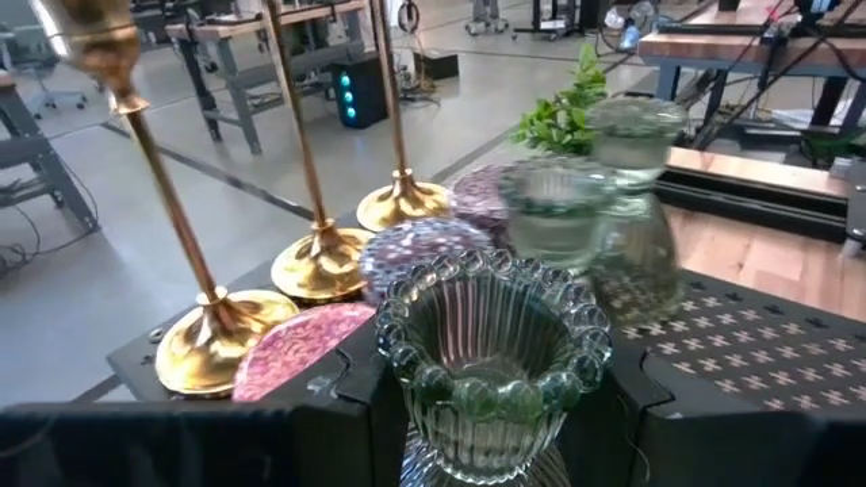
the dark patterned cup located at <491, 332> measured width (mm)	42
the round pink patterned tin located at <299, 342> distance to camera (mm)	155
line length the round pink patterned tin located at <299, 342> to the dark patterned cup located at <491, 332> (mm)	85
